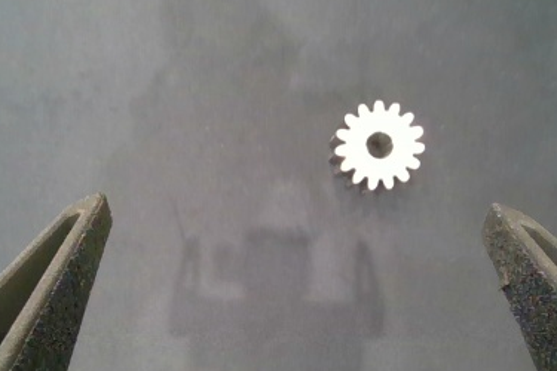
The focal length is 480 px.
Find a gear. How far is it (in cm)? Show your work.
Location: (378, 147)
Edge pixels: (351, 180), (402, 115)
Size in the image = √((402 − 351)² + (180 − 115)²) = 83 px
Real size ≈ 4.6 cm
Depth = focal length × real size ÷ size in the image = 480 × 4.6 ÷ 83 = 26.6 cm
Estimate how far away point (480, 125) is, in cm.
30.2
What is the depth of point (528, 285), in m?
0.10
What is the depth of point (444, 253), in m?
0.30
